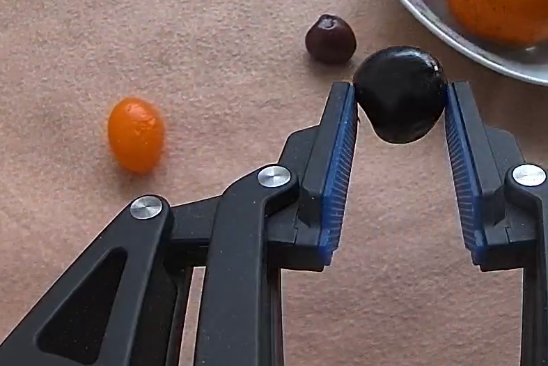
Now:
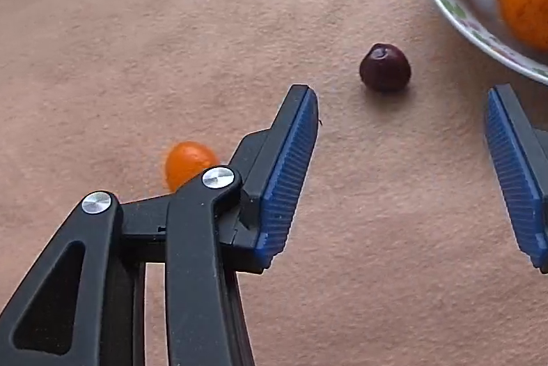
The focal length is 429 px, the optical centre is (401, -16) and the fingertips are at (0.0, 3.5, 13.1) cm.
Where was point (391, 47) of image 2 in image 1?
[339, 19]
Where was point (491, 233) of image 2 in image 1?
[432, 208]
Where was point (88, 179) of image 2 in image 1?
[23, 134]
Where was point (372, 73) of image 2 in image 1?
[318, 43]
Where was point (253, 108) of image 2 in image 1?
[197, 69]
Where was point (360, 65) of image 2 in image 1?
[306, 34]
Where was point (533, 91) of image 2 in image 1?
[476, 75]
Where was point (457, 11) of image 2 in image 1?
out of view
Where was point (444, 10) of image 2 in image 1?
out of view
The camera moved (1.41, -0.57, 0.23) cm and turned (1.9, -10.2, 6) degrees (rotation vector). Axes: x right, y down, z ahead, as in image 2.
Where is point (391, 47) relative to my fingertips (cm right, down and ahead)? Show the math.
Match in image 1: (339, 19)
Lens distortion: small
Without the rotation = (339, 19) rotated by (-1.9, 10.2, -6) degrees = (420, 35)
Shift in x = 420 - 391 = 29 px
Pixels from centre = 420 - 401 = 19 px
Depth = (focal length · move right - pixels from centre · move ahead) / shift = (429 · 1.41 - 19 · 0.23) / 29 = (604.89 - 4.37) / 29 = 600.52 / 29 = 20.7 cm
Right of the camera = (x - centre x) · depth / focal length = (391 - 401) · 20.7 / 429 = -0.5 cm
Down from the camera = (y - centre y) · depth / focal length = (47 - (-16)) · 20.7 / 429 = 3.0 cm
Offset = (right, down, depth) - fingertips = (-0.5, 3.0, 20.7) - (0.0, 3.5, 13.1) = (-0.5, -0.5, 7.6) cm
Would the fingertips close on that exact spot? no
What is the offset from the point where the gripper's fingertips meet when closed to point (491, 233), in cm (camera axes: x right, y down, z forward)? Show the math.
Match in image 1: (432, 208)
Lens distortion: too large to triangulate
Depth by eye ≈ 14.9 cm
Right of the camera ≈ 3.6 cm
Down from the camera ≈ 10.0 cm
Offset = (right, down, depth) - fingertips = (3.6, 10.0, 14.9) - (0.0, 3.5, 13.1) = (3.6, 6.5, 1.8) cm
Would the fingertips close on that exact spot? no
